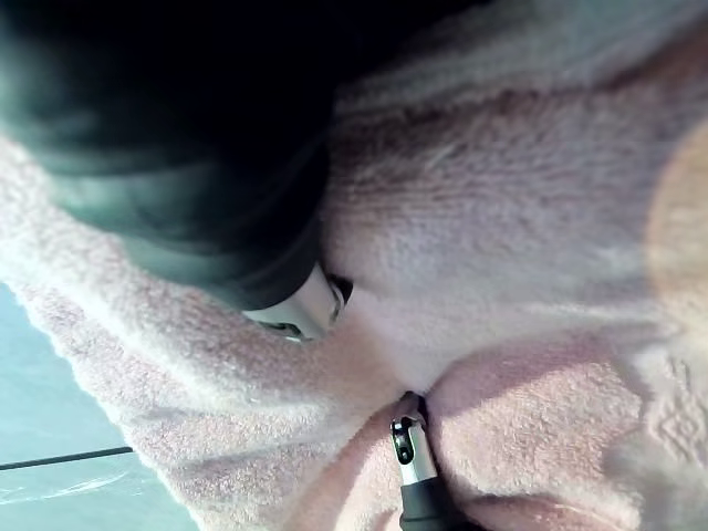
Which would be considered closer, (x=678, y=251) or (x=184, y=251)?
(x=184, y=251)

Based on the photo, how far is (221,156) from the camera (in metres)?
0.06

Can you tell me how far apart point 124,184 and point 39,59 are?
2.5 cm

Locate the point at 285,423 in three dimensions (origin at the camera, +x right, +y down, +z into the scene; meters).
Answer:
(-0.025, 0.061, 0.140)

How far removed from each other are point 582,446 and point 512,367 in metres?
0.04

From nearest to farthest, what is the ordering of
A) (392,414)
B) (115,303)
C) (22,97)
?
1. (22,97)
2. (115,303)
3. (392,414)

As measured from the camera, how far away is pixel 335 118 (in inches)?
3.95

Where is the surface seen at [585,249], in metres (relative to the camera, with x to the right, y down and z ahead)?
(0.091, -0.010, 0.126)

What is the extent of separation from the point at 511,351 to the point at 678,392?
0.07 meters

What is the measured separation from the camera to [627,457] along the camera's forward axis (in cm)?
13.1

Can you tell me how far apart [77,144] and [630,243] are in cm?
17.5

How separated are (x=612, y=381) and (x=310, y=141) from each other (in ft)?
0.48

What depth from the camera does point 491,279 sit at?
0.12 metres

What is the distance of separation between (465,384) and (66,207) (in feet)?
0.50

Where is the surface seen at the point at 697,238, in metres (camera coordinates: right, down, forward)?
(0.125, -0.014, 0.116)

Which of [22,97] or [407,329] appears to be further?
[407,329]

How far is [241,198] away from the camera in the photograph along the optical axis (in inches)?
2.82

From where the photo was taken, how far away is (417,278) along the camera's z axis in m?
0.12

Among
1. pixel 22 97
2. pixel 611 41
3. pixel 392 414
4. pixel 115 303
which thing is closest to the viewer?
pixel 22 97

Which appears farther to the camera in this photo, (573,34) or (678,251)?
(678,251)

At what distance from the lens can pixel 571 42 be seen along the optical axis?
98 millimetres

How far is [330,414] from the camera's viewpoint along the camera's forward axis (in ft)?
0.47

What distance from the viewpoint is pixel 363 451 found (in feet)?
0.51
